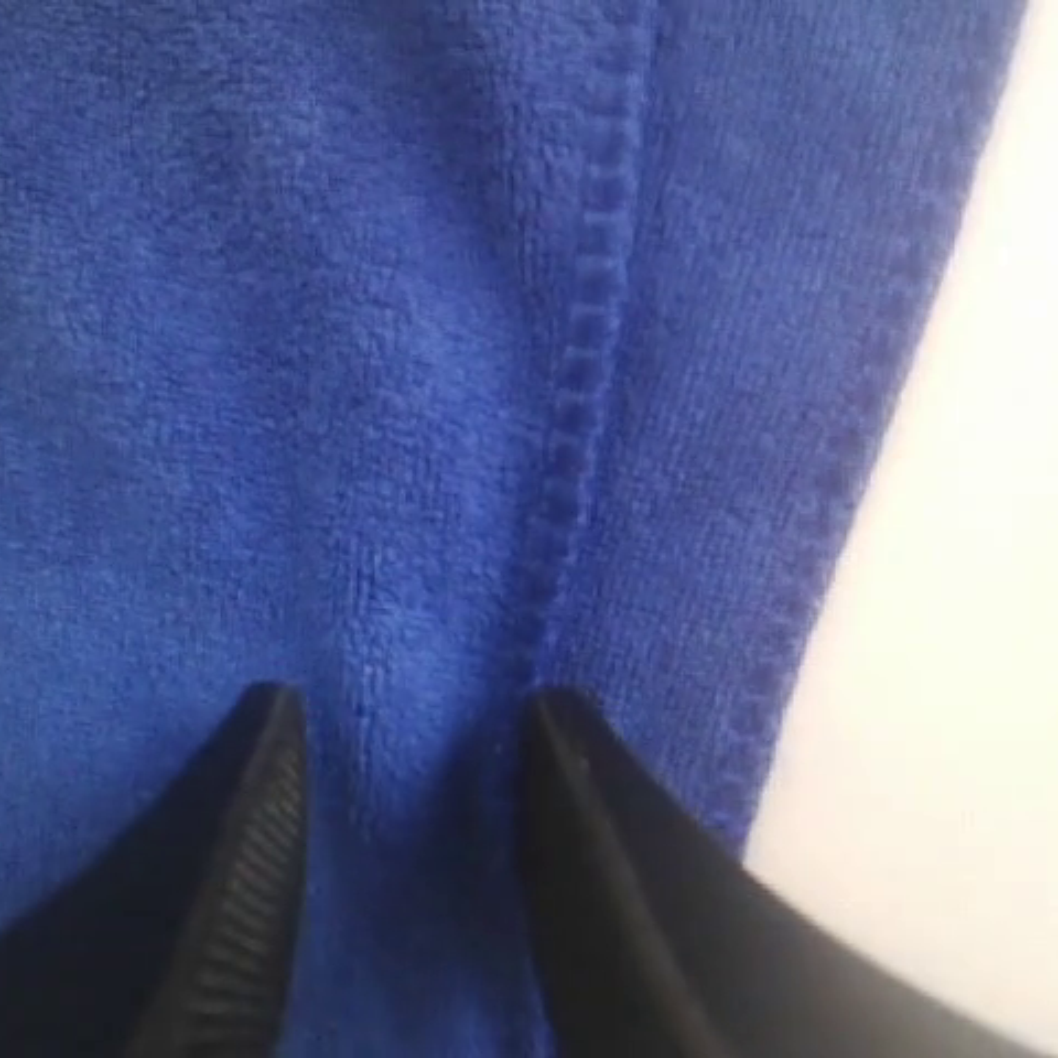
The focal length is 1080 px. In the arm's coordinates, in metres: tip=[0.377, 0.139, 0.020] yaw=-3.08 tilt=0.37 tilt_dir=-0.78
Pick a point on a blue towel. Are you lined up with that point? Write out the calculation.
Blue towel: at (419, 362)
Going straight down, the gripper lands at: (404, 769)
Offset right in the picture ≈ 0.002 m
Offset up in the picture ≈ 0.045 m
Picture right, in the arm's axes = (cos(yaw), sin(yaw)) = (cos(-3.08), sin(-3.08)) = (-0.998, -0.062)
Picture up, in the arm's axes = (-sin(yaw), cos(yaw)) = (0.062, -0.998)
Move = offset right × picture right + offset up × picture up = 0.002 × (-0.998, -0.062) + 0.045 × (0.062, -0.998) = (0.001, -0.045) m
Goal = tip + move = (0.377, 0.139) + (0.001, -0.045) = (0.378, 0.094) m
Distance to move = √(0.001² + (-0.045)²) = 0.045 m
Lined up (within 0.02 m)? 0.045 ≥ 0.02, so no
